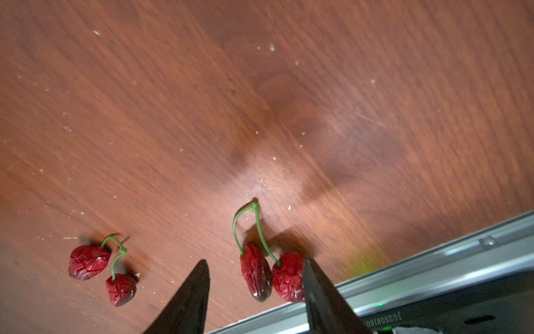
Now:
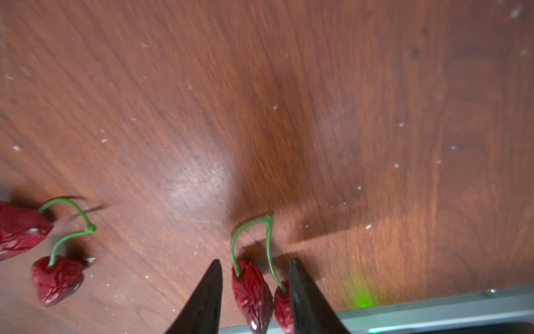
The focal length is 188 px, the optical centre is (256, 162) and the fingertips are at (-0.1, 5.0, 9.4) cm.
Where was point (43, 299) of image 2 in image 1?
[112, 301]
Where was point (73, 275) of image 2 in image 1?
[126, 284]
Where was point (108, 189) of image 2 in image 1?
[127, 225]
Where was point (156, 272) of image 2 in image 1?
[176, 276]
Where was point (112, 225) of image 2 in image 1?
[138, 247]
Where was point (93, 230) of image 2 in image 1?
[125, 251]
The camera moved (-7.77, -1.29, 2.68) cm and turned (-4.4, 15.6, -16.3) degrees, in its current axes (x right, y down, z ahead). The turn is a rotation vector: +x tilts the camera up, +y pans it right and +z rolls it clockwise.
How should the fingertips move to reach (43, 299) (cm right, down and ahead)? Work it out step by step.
Match in image 1: (112, 301)
Lens distortion: small
With the camera's turn undone = (112, 301) rotated by (4.4, -15.6, 16.3) degrees = (-28, 257)
Disparity in x = -28 - 43 = -71 px
Pixels from centre = -28 - 256 = -284 px
Depth = (focal length * move right - pixels from centre * move ahead) / disparity = (188 * (-7.77) - (-284) * 2.68) / (-71) = (-1460.76 - (-761.12)) / (-71) = -699.64 / (-71) = 9.9 cm
Right of the camera ~ -11.3 cm
Down from the camera ~ 6.8 cm
Offset = (right, down, depth) - fingertips = (-11.3, 6.8, 9.9) - (-0.1, 5.0, 9.4) = (-11.2, 1.8, 0.5) cm
Between the fingers? no
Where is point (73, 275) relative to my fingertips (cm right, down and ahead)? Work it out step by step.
Match in image 1: (126, 284)
Lens distortion: small
With the camera's turn undone = (126, 284) rotated by (4.4, -15.6, 16.3) degrees = (0, 239)
Disparity in x = 0 - 73 = -73 px
Pixels from centre = 0 - 256 = -256 px
Depth = (focal length * move right - pixels from centre * move ahead) / disparity = (188 * (-7.77) - (-256) * 2.68) / (-73) = (-1460.76 - (-686.08)) / (-73) = -774.68 / (-73) = 10.6 cm
Right of the camera ~ -10.3 cm
Down from the camera ~ 6.0 cm
Offset = (right, down, depth) - fingertips = (-10.3, 6.0, 10.6) - (-0.1, 5.0, 9.4) = (-10.2, 1.0, 1.2) cm
Between the fingers? no
